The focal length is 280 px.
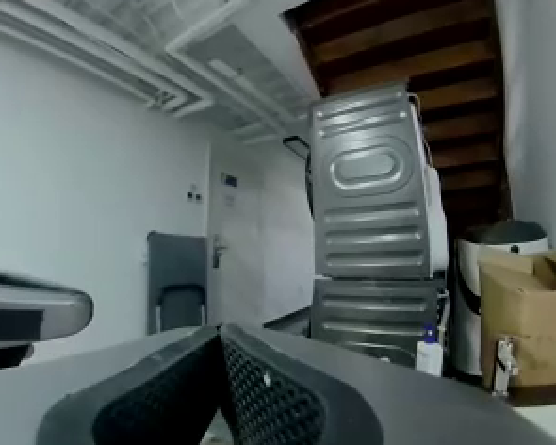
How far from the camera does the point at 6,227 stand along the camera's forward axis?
1.145 meters

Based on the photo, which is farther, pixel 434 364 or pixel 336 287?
pixel 336 287

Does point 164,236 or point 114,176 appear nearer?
point 114,176

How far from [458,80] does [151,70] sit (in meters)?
2.196

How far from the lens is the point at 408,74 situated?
1.709m

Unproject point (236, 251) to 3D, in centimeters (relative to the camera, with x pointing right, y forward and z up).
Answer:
(-44.6, 311.2, -32.6)

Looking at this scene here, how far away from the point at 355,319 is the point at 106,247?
1601 millimetres

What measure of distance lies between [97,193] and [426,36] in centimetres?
238.5

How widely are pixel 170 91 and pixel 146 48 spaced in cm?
40.9

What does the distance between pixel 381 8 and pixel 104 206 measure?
2.221 meters

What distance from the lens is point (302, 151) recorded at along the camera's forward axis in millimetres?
3578

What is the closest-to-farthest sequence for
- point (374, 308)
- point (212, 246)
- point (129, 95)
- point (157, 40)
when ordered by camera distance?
point (374, 308), point (157, 40), point (129, 95), point (212, 246)

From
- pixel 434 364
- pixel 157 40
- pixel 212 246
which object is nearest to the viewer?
pixel 434 364

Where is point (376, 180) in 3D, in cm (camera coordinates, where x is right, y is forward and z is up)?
(40.2, 116.0, 16.6)

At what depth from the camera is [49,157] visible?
4.514ft

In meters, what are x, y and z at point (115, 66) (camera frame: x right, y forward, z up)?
(-1.206, 1.730, 1.188)

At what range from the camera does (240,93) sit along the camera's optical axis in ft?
7.295

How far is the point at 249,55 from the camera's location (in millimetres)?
2124

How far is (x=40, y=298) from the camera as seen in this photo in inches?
5.15

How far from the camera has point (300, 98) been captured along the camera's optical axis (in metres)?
2.882

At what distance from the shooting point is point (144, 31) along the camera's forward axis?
1671 mm

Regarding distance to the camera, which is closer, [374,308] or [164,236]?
[374,308]

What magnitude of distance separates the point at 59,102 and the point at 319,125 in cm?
166.8
